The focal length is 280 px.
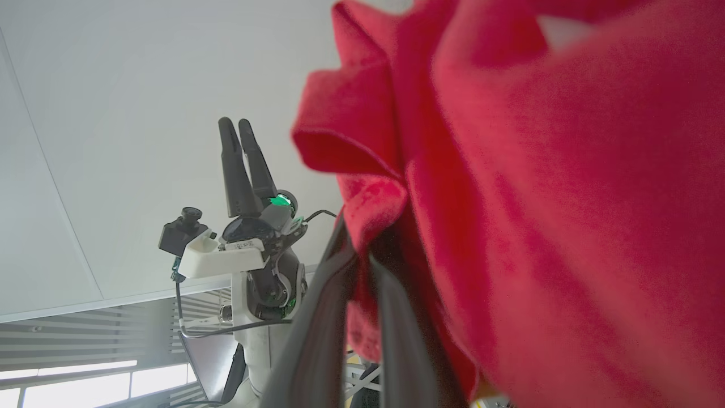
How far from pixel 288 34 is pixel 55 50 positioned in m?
0.52

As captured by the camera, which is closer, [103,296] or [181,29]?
[181,29]

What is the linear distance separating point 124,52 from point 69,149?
26.0 cm

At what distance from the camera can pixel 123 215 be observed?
0.69 m

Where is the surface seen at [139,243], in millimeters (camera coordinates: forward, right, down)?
(723, -589, 114)

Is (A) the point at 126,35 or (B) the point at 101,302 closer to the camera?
(A) the point at 126,35

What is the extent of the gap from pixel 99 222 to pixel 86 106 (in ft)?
0.94

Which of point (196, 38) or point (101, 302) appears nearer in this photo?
point (196, 38)

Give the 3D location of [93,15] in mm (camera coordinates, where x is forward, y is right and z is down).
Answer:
(552, -567, -395)

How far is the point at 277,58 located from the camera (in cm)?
67.7

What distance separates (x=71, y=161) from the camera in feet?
2.06

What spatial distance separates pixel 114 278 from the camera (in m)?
0.73

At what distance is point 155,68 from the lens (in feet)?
2.04

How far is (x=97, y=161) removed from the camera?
0.64 meters

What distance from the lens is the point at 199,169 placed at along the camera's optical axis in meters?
0.70

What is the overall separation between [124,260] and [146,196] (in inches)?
7.66

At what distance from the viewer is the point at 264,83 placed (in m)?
0.68

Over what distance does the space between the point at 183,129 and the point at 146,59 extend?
6.56 inches

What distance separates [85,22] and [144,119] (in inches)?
8.58

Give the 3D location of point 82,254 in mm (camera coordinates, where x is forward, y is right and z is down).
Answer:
(697, -731, 141)

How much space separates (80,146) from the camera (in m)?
0.62
